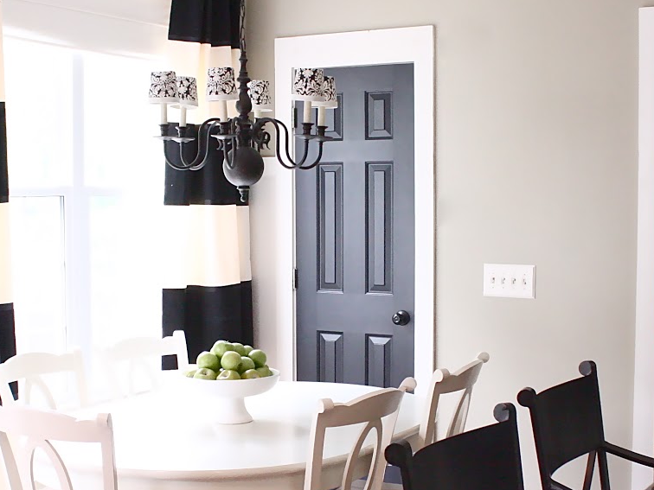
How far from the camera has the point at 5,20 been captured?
3780 mm

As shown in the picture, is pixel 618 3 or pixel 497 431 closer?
pixel 497 431

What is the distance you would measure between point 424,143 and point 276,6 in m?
0.99

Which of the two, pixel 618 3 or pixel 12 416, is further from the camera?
pixel 618 3

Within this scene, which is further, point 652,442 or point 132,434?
point 652,442

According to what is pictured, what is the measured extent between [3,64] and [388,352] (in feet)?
6.80

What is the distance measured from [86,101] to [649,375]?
2.52m

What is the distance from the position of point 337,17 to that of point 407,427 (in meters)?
2.25

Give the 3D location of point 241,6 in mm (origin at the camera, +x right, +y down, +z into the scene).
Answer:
(-393, -1092, 4819)

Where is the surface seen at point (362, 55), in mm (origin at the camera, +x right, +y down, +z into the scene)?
(152, -838, 4682)

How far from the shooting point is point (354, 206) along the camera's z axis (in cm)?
474

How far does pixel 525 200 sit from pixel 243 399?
5.75 feet

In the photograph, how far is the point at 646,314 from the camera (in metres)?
4.16

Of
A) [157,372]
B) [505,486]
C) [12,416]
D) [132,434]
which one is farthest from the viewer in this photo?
[157,372]

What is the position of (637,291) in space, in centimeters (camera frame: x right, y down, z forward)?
(122, 19, 418)

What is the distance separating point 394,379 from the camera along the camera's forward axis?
4686mm

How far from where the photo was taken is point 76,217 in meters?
4.26

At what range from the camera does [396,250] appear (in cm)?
465

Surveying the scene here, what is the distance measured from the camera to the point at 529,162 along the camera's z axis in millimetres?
4381

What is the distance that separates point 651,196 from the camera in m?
4.16

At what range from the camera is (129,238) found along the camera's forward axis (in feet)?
15.0

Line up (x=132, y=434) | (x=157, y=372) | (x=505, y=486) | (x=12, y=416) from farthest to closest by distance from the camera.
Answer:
1. (x=157, y=372)
2. (x=132, y=434)
3. (x=12, y=416)
4. (x=505, y=486)

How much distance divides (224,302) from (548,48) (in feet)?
5.75
